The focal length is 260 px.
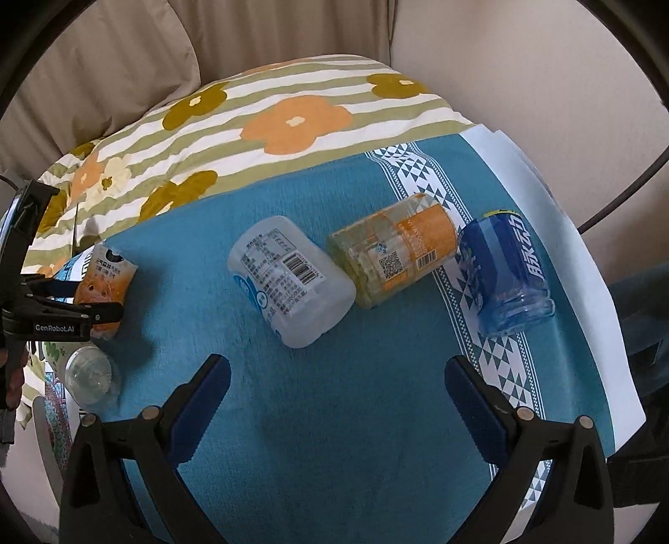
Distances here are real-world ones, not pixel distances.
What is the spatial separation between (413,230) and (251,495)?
230 millimetres

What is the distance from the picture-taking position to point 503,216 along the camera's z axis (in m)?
0.156

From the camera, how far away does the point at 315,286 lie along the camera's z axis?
0.466 ft

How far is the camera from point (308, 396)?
17.5 cm

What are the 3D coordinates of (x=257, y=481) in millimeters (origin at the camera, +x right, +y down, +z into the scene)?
(-60, 149, 148)

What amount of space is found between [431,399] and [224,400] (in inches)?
6.24

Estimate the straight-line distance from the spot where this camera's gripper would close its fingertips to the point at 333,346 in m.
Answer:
0.060

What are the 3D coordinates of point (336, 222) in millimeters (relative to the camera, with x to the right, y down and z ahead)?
(1, -57, 230)

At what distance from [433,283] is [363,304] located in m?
0.071

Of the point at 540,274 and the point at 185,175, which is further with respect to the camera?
the point at 185,175

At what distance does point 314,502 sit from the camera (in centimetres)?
14.1

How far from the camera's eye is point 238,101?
2.054ft

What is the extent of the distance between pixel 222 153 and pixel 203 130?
167 mm

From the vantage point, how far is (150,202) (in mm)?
507

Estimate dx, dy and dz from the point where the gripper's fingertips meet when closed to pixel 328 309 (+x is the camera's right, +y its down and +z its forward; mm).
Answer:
(-5, -23, 21)

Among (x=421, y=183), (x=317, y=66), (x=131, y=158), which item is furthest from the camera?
(x=317, y=66)

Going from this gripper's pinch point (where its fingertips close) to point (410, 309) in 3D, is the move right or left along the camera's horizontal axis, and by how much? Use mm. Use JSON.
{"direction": "right", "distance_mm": 59}

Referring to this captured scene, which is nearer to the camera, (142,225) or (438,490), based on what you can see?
(438,490)

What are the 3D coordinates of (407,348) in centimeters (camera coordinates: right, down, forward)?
(5.5, 4.7, 18.6)

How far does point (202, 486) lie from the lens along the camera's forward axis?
0.143m

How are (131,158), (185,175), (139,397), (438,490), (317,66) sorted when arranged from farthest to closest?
(317,66), (131,158), (185,175), (139,397), (438,490)

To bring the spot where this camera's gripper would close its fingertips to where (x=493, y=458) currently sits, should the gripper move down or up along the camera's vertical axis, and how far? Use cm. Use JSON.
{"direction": "down", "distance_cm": 2.1}

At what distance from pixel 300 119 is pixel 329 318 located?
623 millimetres

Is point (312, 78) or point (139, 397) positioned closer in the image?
point (139, 397)

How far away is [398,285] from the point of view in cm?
16.5

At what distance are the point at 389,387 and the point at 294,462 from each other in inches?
3.60

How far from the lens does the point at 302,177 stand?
259 millimetres
